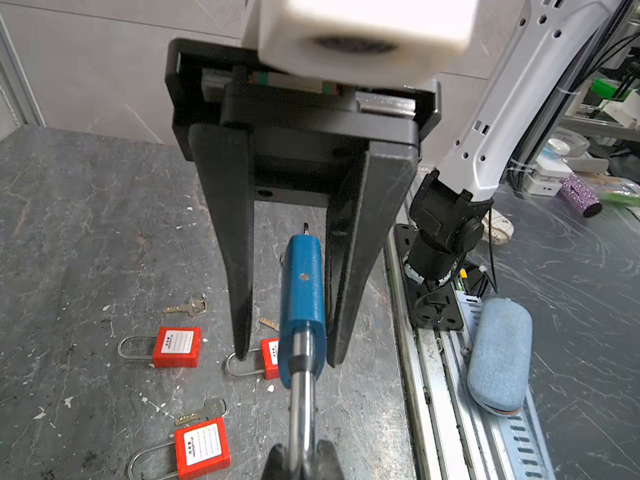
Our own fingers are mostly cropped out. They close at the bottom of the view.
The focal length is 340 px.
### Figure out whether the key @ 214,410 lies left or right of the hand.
Left

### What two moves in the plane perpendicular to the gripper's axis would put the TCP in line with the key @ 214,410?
Left by 3.5 inches and down by 7.3 inches

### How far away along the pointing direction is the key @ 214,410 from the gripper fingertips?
About 7.7 inches

